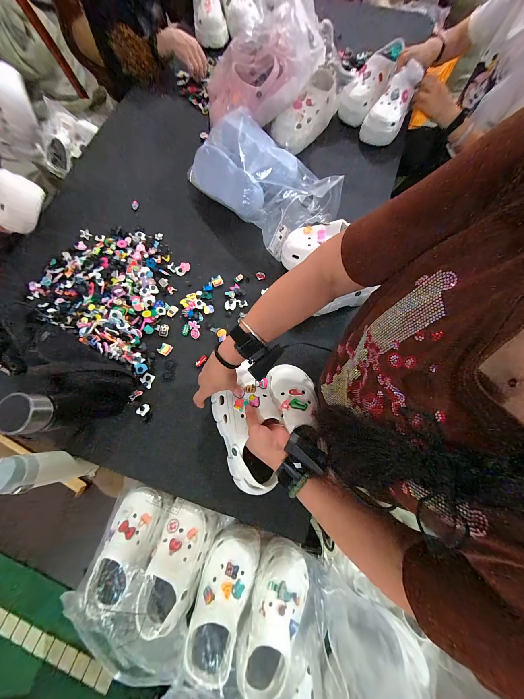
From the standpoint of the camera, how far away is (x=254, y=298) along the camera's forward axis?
622mm

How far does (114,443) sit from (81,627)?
334 mm

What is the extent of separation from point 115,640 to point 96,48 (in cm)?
201.1

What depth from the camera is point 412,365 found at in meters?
0.22

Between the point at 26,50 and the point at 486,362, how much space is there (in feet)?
9.60

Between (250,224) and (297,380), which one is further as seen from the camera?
(250,224)

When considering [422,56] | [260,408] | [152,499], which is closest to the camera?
[260,408]

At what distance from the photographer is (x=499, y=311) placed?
171mm

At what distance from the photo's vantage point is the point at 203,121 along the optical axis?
802mm

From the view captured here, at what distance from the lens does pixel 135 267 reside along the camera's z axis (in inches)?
24.71

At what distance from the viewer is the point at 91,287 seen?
0.59 meters

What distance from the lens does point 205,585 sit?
0.47 meters

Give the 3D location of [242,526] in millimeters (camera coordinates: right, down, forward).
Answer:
(-46, 405, 525)

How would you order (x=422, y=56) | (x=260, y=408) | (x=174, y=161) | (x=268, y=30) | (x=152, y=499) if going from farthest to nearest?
(x=174, y=161) → (x=422, y=56) → (x=268, y=30) → (x=152, y=499) → (x=260, y=408)

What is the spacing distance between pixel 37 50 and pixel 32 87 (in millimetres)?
226

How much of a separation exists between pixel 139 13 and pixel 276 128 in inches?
29.56

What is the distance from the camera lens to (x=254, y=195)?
57.7 centimetres

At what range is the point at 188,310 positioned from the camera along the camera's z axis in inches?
23.55

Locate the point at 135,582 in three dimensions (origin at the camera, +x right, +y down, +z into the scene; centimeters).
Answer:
(-25.4, 46.8, 45.9)

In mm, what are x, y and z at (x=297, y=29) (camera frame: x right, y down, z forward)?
(88, -792, 565)

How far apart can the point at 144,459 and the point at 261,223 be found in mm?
634

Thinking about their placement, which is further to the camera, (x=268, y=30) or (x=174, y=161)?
(x=174, y=161)

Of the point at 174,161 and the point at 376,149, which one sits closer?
the point at 376,149
